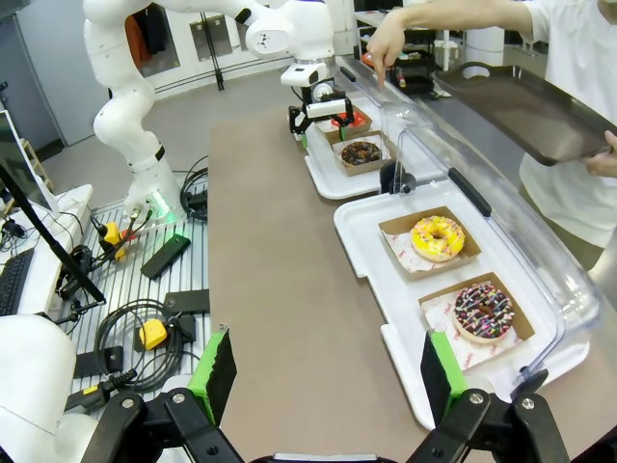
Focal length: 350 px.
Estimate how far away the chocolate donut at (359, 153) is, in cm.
82.6
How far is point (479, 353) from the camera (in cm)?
44.9
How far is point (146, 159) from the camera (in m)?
0.89
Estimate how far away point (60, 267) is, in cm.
84.8
